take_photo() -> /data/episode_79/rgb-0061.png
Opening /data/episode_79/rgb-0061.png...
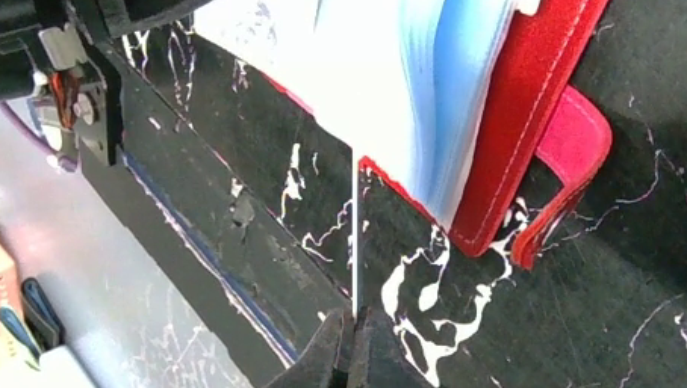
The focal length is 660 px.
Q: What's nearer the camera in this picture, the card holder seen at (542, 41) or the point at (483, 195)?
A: That would be the card holder seen at (542, 41).
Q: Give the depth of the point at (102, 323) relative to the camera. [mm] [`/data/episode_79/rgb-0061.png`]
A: The camera is 580 millimetres from the point at (102, 323).
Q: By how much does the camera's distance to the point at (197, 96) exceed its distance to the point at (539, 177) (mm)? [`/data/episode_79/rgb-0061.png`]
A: Approximately 135 millimetres.
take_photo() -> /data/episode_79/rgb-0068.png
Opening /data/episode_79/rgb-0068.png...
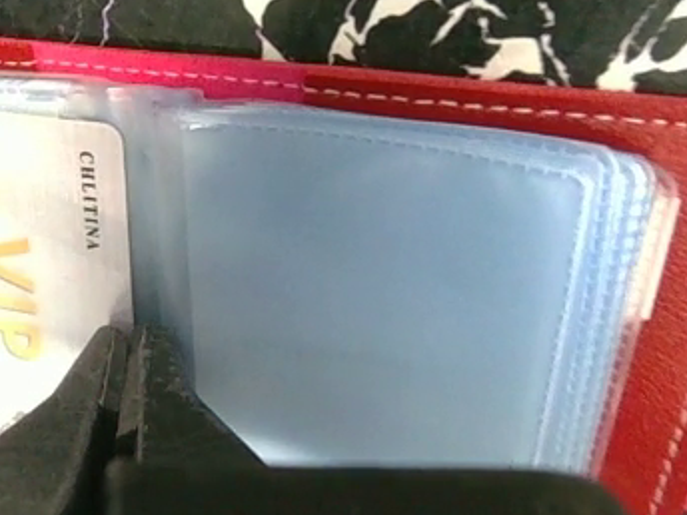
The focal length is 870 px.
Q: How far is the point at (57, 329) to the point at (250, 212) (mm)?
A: Around 45 millimetres, point to point.
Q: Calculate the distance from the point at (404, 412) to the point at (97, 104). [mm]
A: Straight line: 65 millimetres.
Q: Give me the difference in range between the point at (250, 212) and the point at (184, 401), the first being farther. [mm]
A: I'd say 22 millimetres.
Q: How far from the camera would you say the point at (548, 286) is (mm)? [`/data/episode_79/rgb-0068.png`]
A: I'd estimate 118 millimetres.
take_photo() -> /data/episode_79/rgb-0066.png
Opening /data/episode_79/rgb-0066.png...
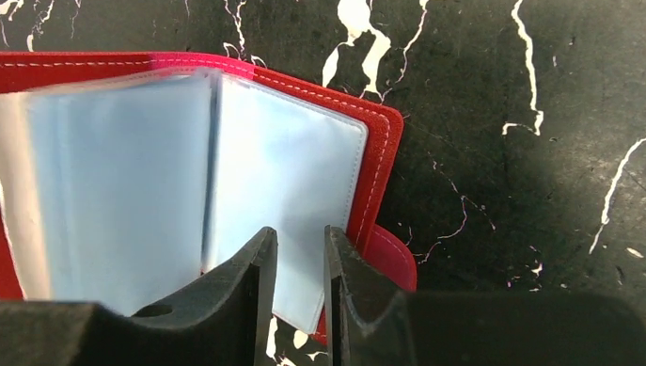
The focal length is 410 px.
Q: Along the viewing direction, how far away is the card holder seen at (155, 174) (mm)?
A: Roughly 147 millimetres.
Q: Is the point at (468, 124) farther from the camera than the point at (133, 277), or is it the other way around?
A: The point at (133, 277) lies farther out.
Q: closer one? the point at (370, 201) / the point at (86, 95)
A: The point at (86, 95), by the look of it.
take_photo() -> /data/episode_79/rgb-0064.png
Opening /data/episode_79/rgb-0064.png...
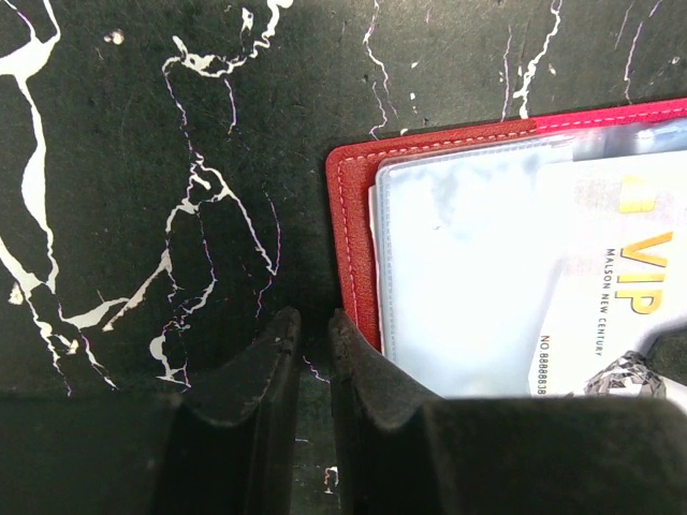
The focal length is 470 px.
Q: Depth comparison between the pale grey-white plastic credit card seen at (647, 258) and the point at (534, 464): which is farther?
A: The pale grey-white plastic credit card seen at (647, 258) is deeper.
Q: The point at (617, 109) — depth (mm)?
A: The point at (617, 109) sits about 129 millimetres away.
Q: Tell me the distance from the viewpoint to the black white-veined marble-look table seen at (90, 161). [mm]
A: About 121 millimetres.
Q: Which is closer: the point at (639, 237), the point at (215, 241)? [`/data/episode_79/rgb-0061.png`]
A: The point at (639, 237) is in front.
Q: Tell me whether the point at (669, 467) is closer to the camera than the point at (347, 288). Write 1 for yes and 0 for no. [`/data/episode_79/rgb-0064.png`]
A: 1
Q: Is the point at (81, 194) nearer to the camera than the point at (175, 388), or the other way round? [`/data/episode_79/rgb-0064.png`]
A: The point at (81, 194) sits closer.
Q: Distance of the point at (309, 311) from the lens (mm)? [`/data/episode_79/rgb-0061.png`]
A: About 300 millimetres from the camera.
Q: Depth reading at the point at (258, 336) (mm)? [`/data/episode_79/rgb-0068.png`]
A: The point at (258, 336) sits about 135 millimetres away.
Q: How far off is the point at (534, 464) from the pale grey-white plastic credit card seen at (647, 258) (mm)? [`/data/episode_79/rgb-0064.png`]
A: approx 132 millimetres
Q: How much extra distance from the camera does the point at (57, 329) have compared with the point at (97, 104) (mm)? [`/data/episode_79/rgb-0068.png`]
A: 21 millimetres behind.
